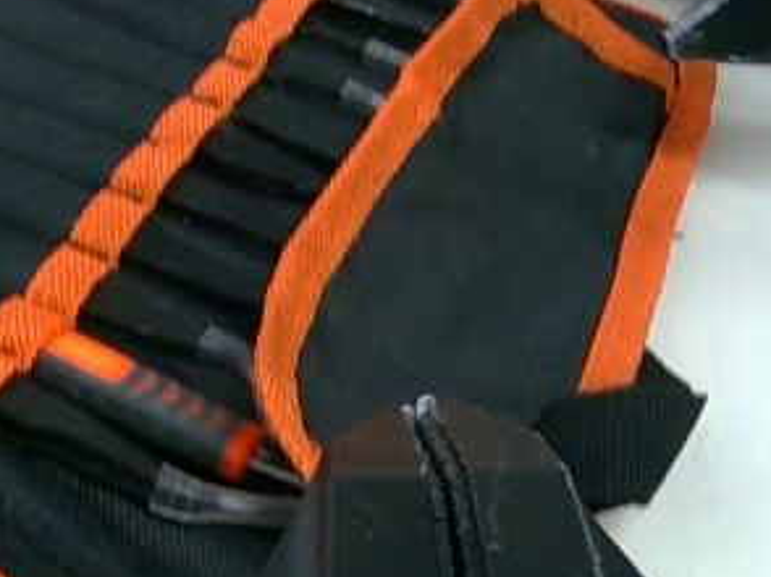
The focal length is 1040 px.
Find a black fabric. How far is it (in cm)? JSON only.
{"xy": [483, 255], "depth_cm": 19.3}
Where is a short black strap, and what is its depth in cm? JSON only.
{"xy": [620, 441], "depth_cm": 17.0}
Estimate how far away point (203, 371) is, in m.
0.170
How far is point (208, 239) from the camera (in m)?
0.189
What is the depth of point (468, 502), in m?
0.072
